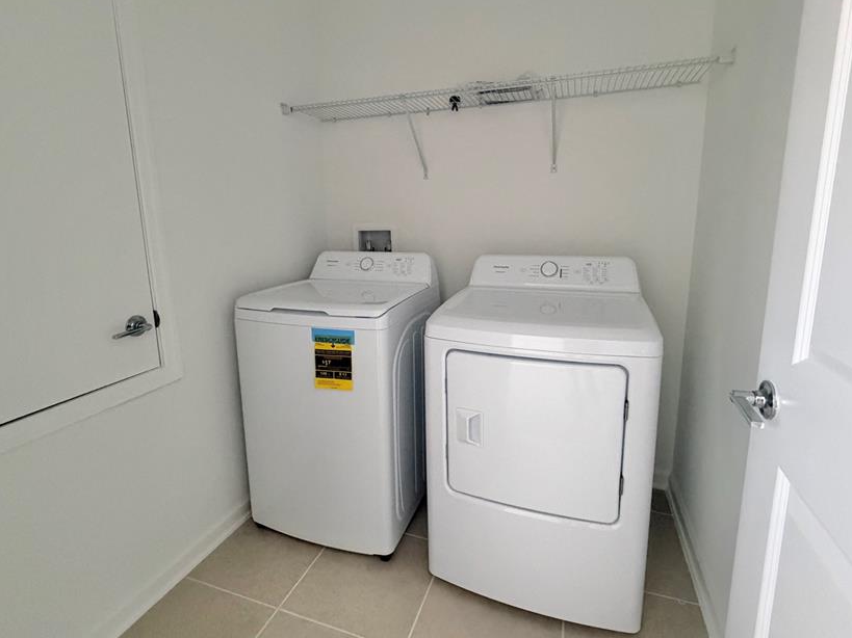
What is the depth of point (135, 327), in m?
1.301
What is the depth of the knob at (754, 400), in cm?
80.4
